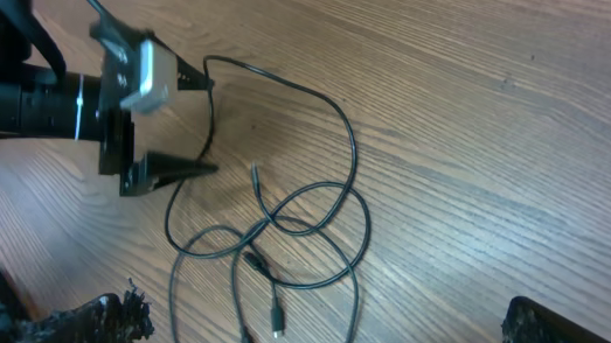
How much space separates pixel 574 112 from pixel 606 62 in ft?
0.186

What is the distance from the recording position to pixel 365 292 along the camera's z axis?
1.237 feet

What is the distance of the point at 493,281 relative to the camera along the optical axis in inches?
13.12

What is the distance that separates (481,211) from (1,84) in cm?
40.9

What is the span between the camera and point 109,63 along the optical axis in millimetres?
289

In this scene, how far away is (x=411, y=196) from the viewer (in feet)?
1.253

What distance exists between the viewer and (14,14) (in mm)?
257

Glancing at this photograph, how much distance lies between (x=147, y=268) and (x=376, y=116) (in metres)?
0.347

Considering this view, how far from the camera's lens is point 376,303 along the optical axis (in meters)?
0.370

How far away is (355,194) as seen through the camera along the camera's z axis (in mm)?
406

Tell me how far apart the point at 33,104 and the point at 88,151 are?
331 millimetres

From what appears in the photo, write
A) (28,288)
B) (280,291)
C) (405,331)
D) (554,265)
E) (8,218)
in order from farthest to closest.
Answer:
(8,218), (28,288), (280,291), (405,331), (554,265)

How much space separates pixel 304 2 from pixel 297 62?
0.087 metres

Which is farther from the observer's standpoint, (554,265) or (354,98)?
(354,98)

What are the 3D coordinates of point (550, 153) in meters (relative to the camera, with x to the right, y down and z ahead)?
(0.228, -0.017, 0.340)

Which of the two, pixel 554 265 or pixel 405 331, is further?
pixel 405 331

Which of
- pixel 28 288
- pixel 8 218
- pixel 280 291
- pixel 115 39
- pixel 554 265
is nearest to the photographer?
pixel 115 39

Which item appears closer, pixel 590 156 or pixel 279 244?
pixel 590 156

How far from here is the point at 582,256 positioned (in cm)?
31.1

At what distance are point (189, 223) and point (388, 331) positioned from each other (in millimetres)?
273

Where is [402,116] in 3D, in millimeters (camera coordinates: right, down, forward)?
(106, -60, 407)

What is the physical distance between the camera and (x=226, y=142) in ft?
1.619

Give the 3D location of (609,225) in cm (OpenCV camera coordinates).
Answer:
(25.9, 4.6, 30.9)
